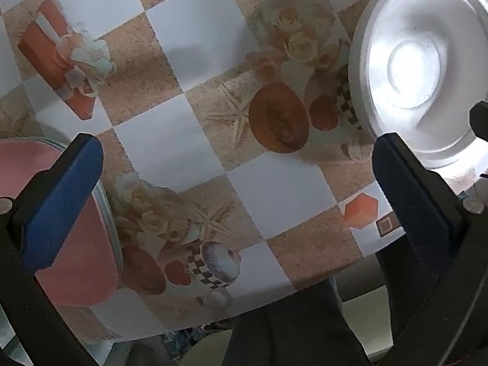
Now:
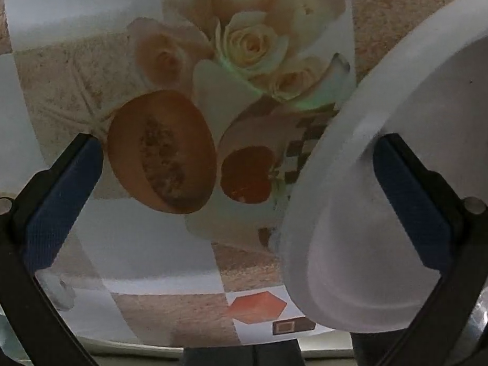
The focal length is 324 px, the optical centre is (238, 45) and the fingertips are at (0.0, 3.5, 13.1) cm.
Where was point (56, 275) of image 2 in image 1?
[224, 245]
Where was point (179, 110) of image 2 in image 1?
[279, 90]
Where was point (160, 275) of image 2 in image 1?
[295, 206]
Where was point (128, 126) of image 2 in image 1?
[257, 107]
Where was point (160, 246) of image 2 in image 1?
[290, 182]
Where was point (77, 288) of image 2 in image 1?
[242, 250]
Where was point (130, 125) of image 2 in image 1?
[258, 107]
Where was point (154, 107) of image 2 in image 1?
[267, 93]
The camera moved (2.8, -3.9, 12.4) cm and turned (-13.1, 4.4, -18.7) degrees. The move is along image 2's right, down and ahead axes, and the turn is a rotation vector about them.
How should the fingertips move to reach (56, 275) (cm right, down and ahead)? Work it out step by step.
Same point in image 1: (224, 245)
Lens distortion: too large to triangulate
Depth by eye ≈ 12.4 cm
Right of the camera ≈ -10.1 cm
Down from the camera ≈ 12.7 cm
From the fingertips = (right, down, depth) − fingertips = (-10.1, 12.7, 12.4) − (0.0, 3.5, 13.1) = (-10.1, 9.2, -0.7) cm
Between the fingers? no
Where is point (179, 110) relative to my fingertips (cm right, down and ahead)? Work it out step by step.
Same point in image 1: (279, 90)
Lens distortion: small
Corrected for the turn = (279, 90) rotated by (13.1, -4.4, 18.7) degrees = (250, 23)
Disparity in y = 23 − 110 = -87 px
Pixels from centre = 23 − 45 = -22 px
Depth = (focal length × move down − pixels from centre × move ahead) ÷ disparity = (324 × (-3.9) − (-22) × 12.4) ÷ (-87) = (-1263.6 − (-272.8)) ÷ (-87) = -990.8 ÷ (-87) = 11.4 cm
Right of the camera = (x − centre x) × depth ÷ focal length = (179 − 238) × 11.4 ÷ 324 = -2.1 cm
Down from the camera = (y − centre y) × depth ÷ focal length = (110 − 45) × 11.4 ÷ 324 = 2.3 cm
From the fingertips = (right, down, depth) − fingertips = (-2.1, 2.3, 11.4) − (0.0, 3.5, 13.1) = (-2.1, -1.2, -1.7) cm
Between the fingers? maybe
